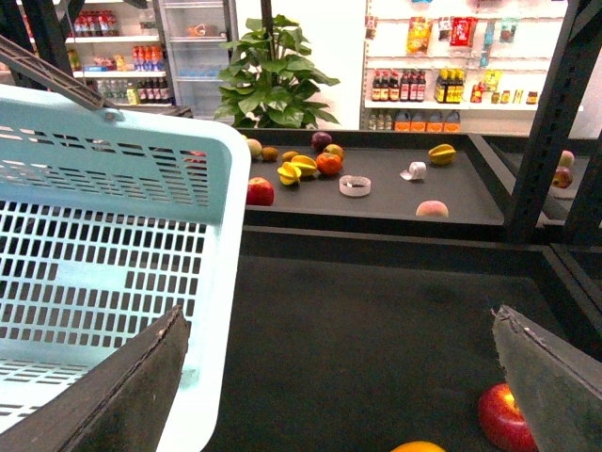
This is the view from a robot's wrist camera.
Is it point column 150, row 435 or point column 144, row 144 that's closer to the camera? Point column 150, row 435
What's farther from the viewpoint: point column 499, row 208 or point column 444, row 363? Point column 499, row 208
Which is the more faraway one, point column 582, row 271 or point column 143, row 381? Point column 582, row 271
What distance separates point column 499, row 208 from point column 150, row 435? A rough figure will do. Spell it out. One hundred eleven centimetres
Between point column 143, row 381 and point column 444, row 363, how far is it? A rough figure will do. Spell it out. Sixty-one centimetres
What distance is there between point column 293, row 347 and point column 582, row 271? A rough figure will do. Spell it out. Fifty-six centimetres
the camera and point column 293, row 347 less than 110 centimetres apart? Yes
